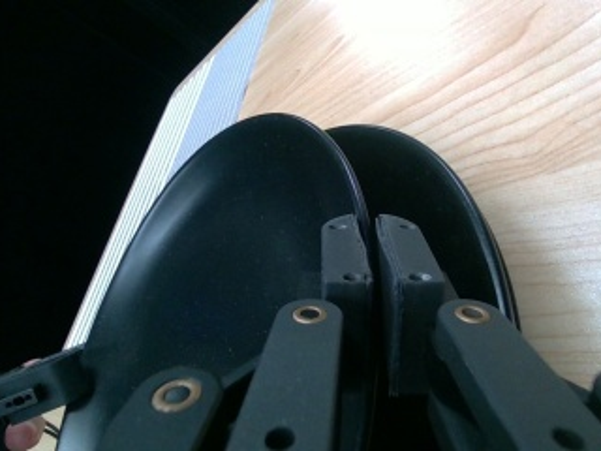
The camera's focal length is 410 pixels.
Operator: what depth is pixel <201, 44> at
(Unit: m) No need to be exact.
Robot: 1.41
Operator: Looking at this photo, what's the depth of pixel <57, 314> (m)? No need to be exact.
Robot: 1.25
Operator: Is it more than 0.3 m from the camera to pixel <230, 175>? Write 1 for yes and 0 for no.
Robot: 0
